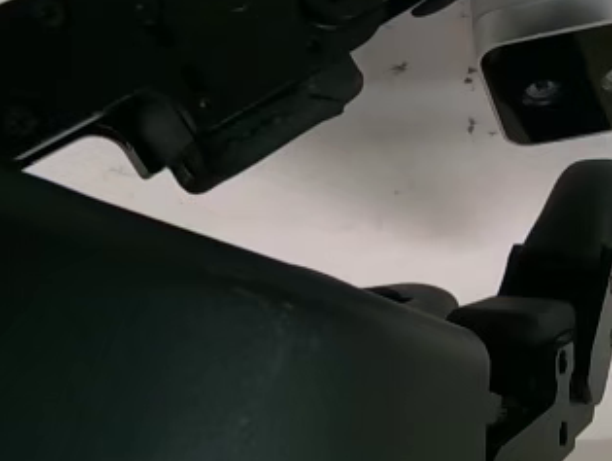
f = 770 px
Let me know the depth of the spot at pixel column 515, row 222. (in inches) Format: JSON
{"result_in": 10.2}
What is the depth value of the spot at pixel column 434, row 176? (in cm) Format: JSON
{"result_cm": 23.4}
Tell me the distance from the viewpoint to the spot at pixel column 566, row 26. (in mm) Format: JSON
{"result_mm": 139}
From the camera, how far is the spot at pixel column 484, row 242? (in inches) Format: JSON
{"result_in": 10.8}
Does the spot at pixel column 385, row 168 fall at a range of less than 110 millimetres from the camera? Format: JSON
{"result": false}
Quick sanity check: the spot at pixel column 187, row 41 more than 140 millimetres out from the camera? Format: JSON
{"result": false}
